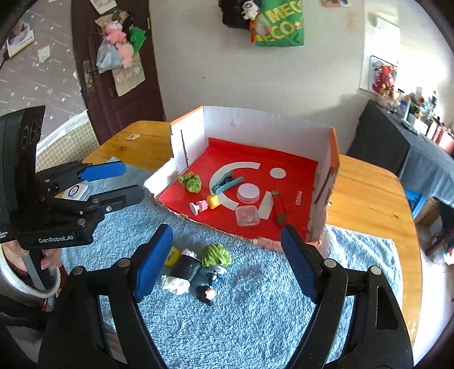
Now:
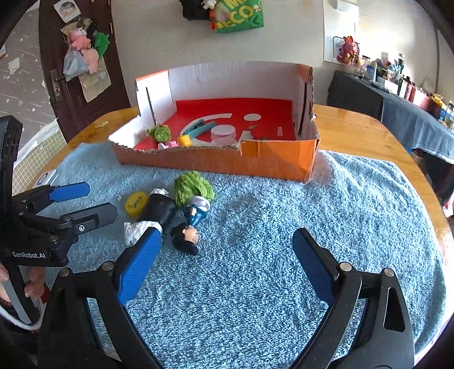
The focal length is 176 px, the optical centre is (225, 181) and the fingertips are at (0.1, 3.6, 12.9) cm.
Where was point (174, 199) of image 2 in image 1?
[200, 262]
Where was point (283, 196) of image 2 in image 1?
[281, 272]
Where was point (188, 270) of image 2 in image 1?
[204, 313]
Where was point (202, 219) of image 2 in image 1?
[220, 280]
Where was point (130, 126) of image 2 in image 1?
[164, 169]
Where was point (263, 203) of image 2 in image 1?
[265, 276]
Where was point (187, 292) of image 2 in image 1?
[201, 326]
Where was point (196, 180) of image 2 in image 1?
[219, 253]
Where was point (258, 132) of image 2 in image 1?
[279, 198]
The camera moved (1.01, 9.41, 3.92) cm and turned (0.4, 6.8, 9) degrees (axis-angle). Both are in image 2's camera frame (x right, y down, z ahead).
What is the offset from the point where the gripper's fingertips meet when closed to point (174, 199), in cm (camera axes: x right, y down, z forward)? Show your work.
In image 1: (200, 262)
Lens distortion: too large to triangulate
Estimated depth ≈ 16.6 cm
Right of the camera ≈ -5.0 cm
Down from the camera ≈ 1.8 cm
Offset = (right, down, depth) - fingertips = (-5.0, 1.8, 16.6) - (0.1, 3.6, 12.9) = (-5.1, -1.8, 3.7) cm
Between the fingers? no
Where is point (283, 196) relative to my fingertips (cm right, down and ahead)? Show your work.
In image 1: (281, 272)
Lens distortion: too large to triangulate
Estimated depth ≈ 16.8 cm
Right of the camera ≈ 5.7 cm
Down from the camera ≈ 1.5 cm
Offset = (right, down, depth) - fingertips = (5.7, 1.5, 16.8) - (0.1, 3.6, 12.9) = (5.6, -2.1, 3.9) cm
Between the fingers? no
